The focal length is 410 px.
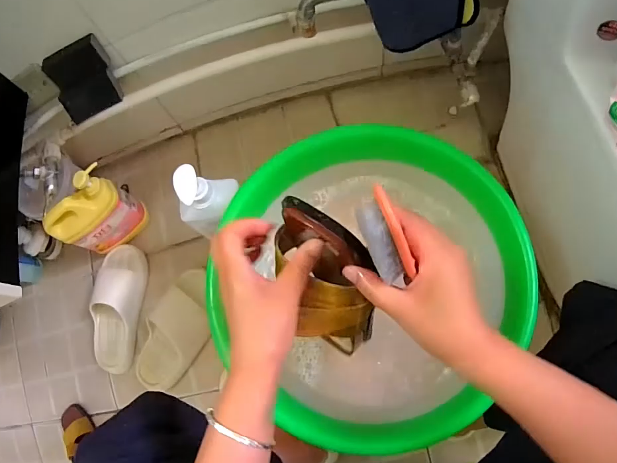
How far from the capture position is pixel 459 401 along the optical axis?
391 mm

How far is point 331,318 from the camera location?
1.123 feet

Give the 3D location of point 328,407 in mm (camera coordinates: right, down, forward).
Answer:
(24, 239, 519)

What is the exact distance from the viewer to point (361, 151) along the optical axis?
1.485 feet

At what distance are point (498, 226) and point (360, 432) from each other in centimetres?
28.6

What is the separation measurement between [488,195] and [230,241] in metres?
0.299

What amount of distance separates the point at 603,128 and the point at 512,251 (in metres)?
0.188

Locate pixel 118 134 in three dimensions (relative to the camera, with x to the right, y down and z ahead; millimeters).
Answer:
(-421, -221, 813)

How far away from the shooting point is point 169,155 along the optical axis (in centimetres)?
86.6

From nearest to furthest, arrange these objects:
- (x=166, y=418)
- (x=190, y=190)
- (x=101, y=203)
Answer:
(x=166, y=418) → (x=190, y=190) → (x=101, y=203)

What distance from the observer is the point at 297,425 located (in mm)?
403

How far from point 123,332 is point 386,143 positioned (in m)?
0.619

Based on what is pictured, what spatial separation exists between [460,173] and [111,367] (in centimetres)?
73.2

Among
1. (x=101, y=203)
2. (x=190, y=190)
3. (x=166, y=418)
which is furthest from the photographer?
(x=101, y=203)

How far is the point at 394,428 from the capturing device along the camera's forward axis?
15.55 inches

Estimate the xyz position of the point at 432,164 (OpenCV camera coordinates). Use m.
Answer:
(0.140, -0.079, 0.448)

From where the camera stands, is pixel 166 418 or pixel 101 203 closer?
pixel 166 418

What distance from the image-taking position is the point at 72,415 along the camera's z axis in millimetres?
715

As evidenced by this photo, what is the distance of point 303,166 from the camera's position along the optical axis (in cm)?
46.1

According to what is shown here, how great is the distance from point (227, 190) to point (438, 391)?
401 mm

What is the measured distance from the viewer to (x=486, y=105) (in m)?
0.750
